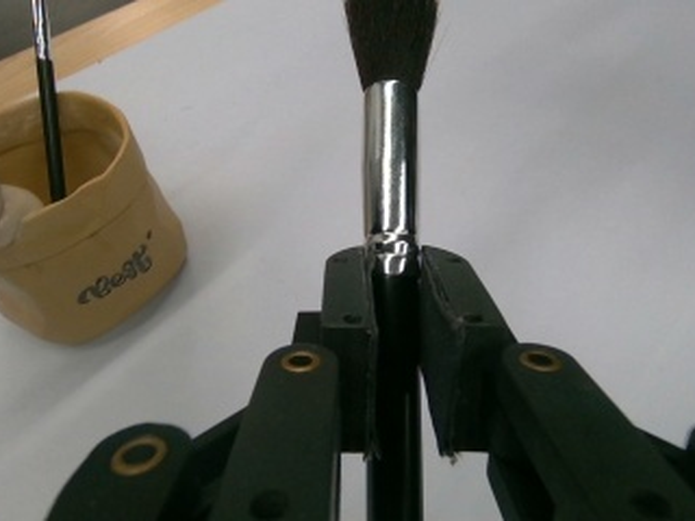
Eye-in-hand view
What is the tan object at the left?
An open pot or cup

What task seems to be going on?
The gripper is holding a brush, perhaps moving it to or from a container.

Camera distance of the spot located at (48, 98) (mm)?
187 mm.

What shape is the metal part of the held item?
A narrow cylinder

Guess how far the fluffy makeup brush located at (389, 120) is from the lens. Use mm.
92 mm.

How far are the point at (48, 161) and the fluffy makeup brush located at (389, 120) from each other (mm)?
164 mm.

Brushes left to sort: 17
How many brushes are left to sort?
17 brushes

